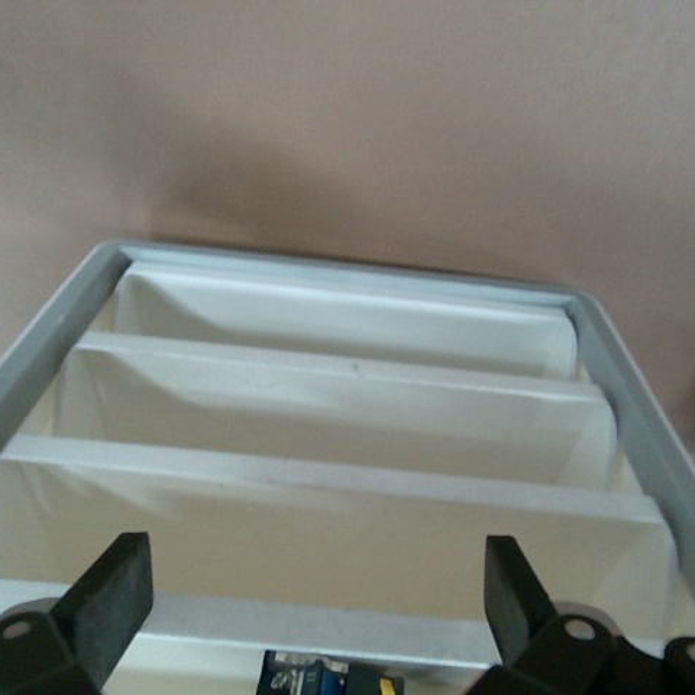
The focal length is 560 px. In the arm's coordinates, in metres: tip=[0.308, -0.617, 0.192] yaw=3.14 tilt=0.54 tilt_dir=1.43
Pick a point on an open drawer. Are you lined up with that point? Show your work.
Open drawer: pixel (320, 616)
Where the gripper would land: (360, 266)
Offset right in the picture ≈ 0.001 m
Offset up in the picture ≈ -0.008 m
Picture right, in the arm's axes = (cos(yaw), sin(yaw)) = (cos(3.14), sin(3.14)) = (-1.000, 0.002)
Picture up, in the arm's axes = (-sin(yaw), cos(yaw)) = (-0.002, -1.000)
Move = offset right × picture right + offset up × picture up = 0.001 × (-1.000, 0.002) + (-0.008) × (-0.002, -1.000) = (-0.001, 0.008) m
Goal = tip + move = (0.308, -0.617) + (-0.001, 0.008) = (0.307, -0.609) m
Length of the move = √((-0.001)² + 0.008²) = 0.008 m
Lined up (within 0.02 m)? 0.008 < 0.02, so yes
